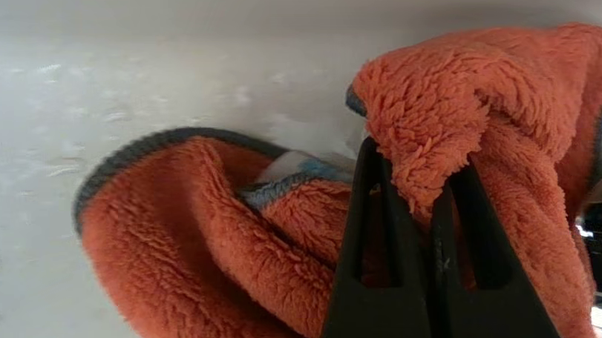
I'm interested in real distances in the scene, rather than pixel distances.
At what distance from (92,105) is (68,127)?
0.042ft

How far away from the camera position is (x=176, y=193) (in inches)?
5.82

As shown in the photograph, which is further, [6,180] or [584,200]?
[6,180]

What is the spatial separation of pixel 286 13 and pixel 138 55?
5.7cm

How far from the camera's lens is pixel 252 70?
0.585 feet

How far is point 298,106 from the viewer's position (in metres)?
0.172

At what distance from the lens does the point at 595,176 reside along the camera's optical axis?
0.480 ft

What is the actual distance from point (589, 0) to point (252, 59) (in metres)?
0.119

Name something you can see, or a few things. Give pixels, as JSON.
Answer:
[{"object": "towel", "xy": [249, 277]}]

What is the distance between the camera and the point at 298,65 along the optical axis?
0.174 m

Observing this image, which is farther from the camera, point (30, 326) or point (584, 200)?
point (30, 326)

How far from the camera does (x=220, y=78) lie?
0.181 meters

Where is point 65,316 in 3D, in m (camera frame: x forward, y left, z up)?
(0.194, 0.087, -0.055)

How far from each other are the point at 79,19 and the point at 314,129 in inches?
3.83

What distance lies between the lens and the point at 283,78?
175mm

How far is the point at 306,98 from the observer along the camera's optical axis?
0.172 m

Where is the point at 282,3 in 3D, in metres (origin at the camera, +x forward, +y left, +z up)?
(0.174, 0.006, 0.060)
